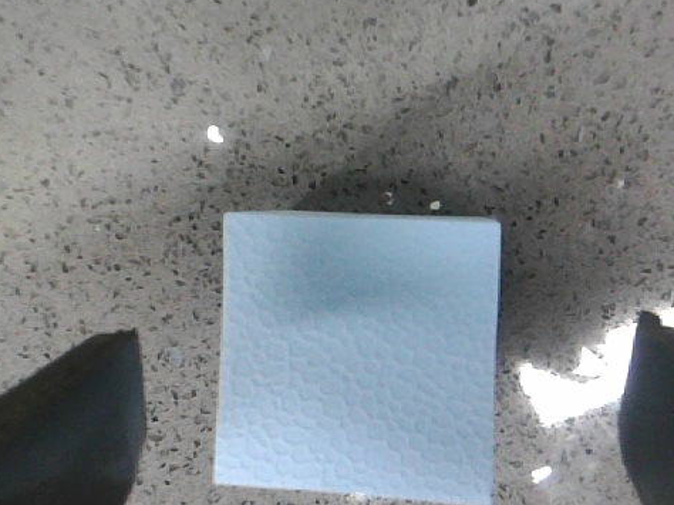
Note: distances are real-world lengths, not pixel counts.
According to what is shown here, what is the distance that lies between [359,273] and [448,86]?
82mm

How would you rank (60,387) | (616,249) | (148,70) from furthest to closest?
(148,70), (616,249), (60,387)

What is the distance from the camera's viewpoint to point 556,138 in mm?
199

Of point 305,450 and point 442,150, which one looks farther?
point 442,150

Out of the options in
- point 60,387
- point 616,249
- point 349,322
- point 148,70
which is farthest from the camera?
point 148,70

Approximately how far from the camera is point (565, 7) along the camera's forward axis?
0.197m

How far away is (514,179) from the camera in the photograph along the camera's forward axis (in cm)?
20.2

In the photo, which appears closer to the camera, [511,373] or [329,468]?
[329,468]

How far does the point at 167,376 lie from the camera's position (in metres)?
0.222

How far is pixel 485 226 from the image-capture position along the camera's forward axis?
0.473ft

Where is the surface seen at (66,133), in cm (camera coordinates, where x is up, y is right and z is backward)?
(3.8, -8.5, -22.4)

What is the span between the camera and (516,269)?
0.665 ft

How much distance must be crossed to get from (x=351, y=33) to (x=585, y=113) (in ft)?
0.240

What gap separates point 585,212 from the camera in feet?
0.652

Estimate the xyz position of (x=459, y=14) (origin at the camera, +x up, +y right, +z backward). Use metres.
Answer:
(0.071, 0.036, -0.202)

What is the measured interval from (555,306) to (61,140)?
160 mm

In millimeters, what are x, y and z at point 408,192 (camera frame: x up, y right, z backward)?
(18, 21, -207)

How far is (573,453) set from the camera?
0.664 ft

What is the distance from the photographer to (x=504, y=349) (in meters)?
0.205

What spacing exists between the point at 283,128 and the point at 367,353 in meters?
0.089

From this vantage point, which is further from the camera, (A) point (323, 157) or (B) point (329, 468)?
(A) point (323, 157)

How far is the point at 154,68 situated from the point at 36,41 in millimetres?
39

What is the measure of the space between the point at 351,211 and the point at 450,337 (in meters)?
0.073
